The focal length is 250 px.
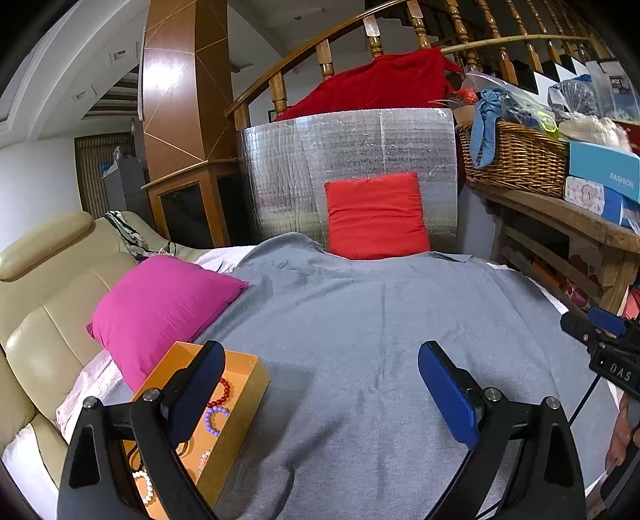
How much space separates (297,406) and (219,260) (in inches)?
24.09

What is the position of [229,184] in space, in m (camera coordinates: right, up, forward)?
(-0.424, 0.426, 1.047)

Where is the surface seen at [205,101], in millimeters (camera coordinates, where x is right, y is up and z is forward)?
(-516, 777, 812)

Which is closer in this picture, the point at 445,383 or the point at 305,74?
the point at 445,383

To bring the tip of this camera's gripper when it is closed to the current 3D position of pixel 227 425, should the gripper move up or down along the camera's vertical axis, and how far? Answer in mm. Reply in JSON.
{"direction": "down", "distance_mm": 160}

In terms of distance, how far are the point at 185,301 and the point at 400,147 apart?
99.2 cm

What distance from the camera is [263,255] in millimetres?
781

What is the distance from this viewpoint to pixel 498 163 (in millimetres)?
558

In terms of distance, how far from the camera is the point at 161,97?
75.1cm

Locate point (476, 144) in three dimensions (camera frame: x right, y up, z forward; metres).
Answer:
(0.463, 0.386, 0.544)

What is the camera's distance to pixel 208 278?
584mm

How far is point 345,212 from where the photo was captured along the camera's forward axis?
0.985m

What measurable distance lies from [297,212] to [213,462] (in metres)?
1.068

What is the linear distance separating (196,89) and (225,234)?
0.703m

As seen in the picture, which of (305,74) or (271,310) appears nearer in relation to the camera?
(271,310)

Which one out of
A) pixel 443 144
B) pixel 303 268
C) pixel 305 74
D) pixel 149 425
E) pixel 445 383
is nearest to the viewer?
pixel 149 425

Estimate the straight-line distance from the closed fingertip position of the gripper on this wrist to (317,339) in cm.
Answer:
36.4

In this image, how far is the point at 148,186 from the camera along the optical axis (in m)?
0.937

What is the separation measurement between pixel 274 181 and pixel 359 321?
2.751 ft

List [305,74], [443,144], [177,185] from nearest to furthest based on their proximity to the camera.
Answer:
1. [443,144]
2. [177,185]
3. [305,74]

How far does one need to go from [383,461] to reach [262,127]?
1.211m

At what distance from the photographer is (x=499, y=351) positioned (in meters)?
0.353

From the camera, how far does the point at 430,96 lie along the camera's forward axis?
772 mm

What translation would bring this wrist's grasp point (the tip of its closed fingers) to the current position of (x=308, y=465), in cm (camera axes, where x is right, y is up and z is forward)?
(-1.4, -21.2, 11.7)

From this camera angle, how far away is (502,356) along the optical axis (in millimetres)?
341

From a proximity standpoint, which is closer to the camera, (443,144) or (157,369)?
(157,369)

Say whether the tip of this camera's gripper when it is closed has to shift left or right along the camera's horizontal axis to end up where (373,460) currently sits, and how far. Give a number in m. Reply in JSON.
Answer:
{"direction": "right", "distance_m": 0.067}
